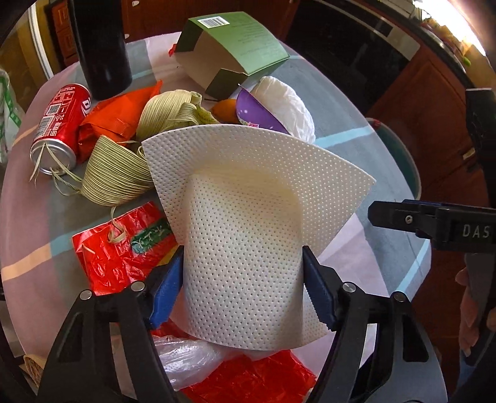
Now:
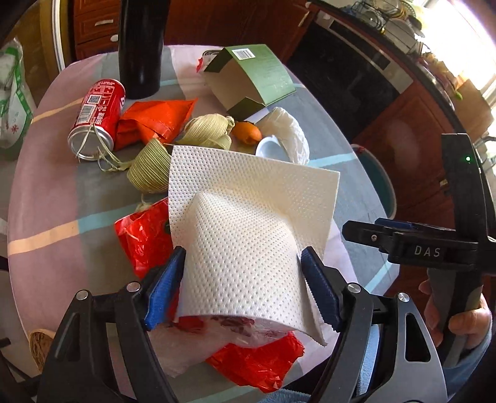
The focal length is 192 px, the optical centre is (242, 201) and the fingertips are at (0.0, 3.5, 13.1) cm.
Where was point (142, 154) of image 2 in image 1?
[91, 159]
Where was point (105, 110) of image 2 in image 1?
[62, 119]
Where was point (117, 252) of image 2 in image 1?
[82, 275]
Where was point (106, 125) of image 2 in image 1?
[63, 135]
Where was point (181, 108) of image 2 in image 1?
[142, 98]
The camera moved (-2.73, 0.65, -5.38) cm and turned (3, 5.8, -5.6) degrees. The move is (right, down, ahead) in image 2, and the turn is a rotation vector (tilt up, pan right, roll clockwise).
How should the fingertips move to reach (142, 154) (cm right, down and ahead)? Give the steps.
Match in image 1: (91, 159)
Lens distortion: too large to triangulate
Depth ~ 14.0 cm
Right of the camera ~ -8.4 cm
Down from the camera ~ -4.0 cm
From the fingertips = (right, down, depth) - fingertips = (-8.4, -4.0, 14.0) - (0.0, 3.5, 13.1) = (-8.4, -7.5, 0.9) cm
Would the fingertips close on that exact spot? no
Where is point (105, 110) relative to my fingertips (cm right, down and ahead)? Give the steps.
Match in image 1: (62, 119)
Lens distortion: too large to triangulate
Depth ~ 14.7 cm
Right of the camera ~ -14.6 cm
Down from the camera ~ -9.7 cm
From the fingertips = (right, down, depth) - fingertips = (-14.6, -9.7, 14.7) - (0.0, 3.5, 13.1) = (-14.6, -13.2, 1.6) cm
Would the fingertips close on that exact spot? no
